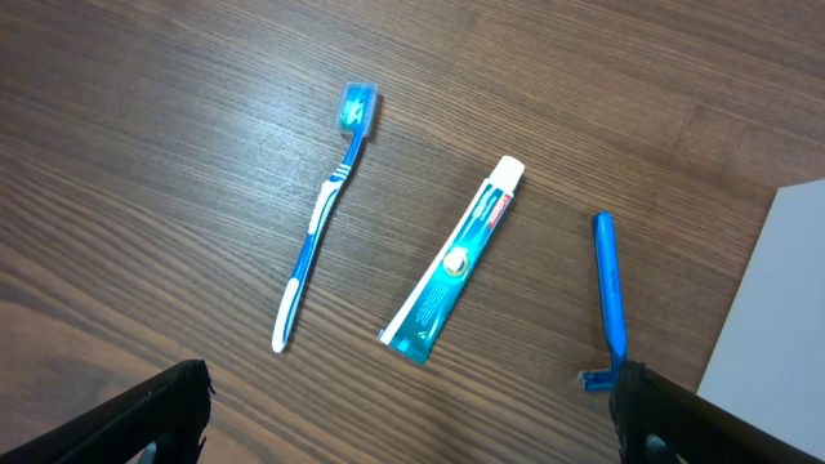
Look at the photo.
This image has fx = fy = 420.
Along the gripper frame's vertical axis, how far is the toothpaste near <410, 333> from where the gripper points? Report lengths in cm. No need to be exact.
10 down

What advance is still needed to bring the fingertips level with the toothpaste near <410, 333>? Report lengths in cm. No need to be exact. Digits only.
14

